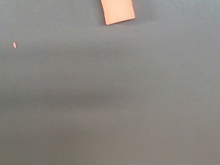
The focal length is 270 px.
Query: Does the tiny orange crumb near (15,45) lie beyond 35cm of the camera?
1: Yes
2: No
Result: 1
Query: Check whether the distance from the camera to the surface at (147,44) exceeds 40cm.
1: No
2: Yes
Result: 2
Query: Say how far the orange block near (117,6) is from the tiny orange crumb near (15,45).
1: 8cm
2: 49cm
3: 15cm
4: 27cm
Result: 4
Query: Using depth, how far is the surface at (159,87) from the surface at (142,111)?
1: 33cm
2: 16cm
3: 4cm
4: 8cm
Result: 4
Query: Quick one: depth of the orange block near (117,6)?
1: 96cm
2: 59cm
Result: 2
